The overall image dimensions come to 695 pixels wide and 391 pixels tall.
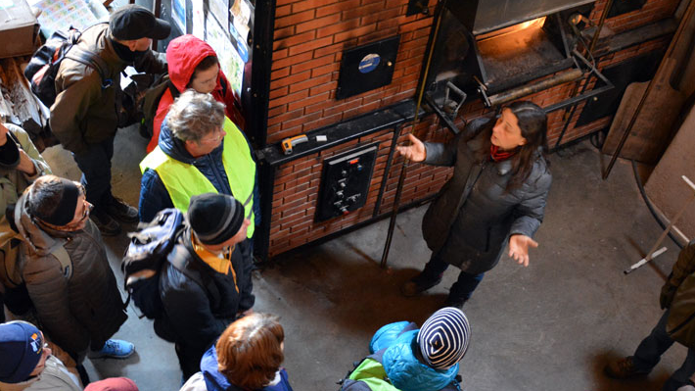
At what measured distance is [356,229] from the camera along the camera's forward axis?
5422mm

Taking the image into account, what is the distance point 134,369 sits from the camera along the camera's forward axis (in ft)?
14.1

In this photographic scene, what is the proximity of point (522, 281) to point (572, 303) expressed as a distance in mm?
394

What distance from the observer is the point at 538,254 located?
5436 millimetres

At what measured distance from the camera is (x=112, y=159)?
545 cm

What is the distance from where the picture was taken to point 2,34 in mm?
4701

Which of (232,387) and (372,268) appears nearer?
(232,387)

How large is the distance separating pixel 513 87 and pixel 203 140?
7.86 ft

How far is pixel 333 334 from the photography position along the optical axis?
185 inches

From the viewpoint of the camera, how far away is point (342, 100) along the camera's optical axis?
4.41 m

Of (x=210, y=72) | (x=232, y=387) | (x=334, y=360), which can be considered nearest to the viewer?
(x=232, y=387)

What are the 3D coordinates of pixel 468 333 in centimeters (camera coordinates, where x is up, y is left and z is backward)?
(-63, -55, -302)

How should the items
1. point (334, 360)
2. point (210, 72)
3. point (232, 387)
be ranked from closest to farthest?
point (232, 387) → point (210, 72) → point (334, 360)

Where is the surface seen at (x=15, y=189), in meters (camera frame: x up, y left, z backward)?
(0.03, 1.80, -3.46)

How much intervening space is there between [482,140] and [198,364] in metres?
2.13

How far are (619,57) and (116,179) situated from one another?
422cm

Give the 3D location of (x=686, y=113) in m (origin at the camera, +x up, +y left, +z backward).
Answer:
(0.70, -2.88, -5.85)

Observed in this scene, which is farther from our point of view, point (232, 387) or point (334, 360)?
point (334, 360)

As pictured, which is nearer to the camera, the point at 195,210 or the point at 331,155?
the point at 195,210

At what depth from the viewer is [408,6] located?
4.12 m

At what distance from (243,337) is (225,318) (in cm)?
94

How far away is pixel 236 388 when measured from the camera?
2.79 metres

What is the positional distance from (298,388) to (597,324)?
2.32 m
